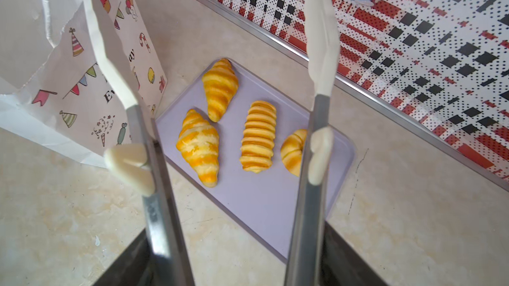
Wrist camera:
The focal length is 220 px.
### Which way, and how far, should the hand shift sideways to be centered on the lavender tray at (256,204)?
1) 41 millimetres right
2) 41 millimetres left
1)

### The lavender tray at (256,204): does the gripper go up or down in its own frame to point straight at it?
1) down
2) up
1)

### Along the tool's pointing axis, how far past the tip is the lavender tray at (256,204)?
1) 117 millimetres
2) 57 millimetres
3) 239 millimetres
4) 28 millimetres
3)

